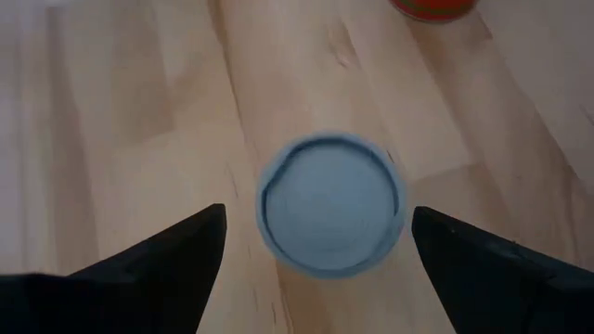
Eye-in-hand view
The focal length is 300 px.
Input: Tell me the distance between the camera and point [427, 110]. (in centimeters)
Output: ~19.5 centimeters
Input: Has point [226, 306] got more than 40 centimeters of space between it and the camera? Return a boolean.
Output: false
Input: So how far is point [484, 183] from point [98, 70]? (in centimeters)
Output: ~28.6 centimeters
Input: In this picture, how far from the camera is point [98, 70]? (in centimeters)
Output: ~23.2 centimeters
Input: From the camera, how far is point [497, 227]? (in centimeters)
Output: ~17.2 centimeters
Input: Range to point [484, 183]? (in centimeters)
Output: ~17.9 centimeters
Input: Point [412, 104] is how far from the camera? (in centimeters)
Output: ~19.7 centimeters
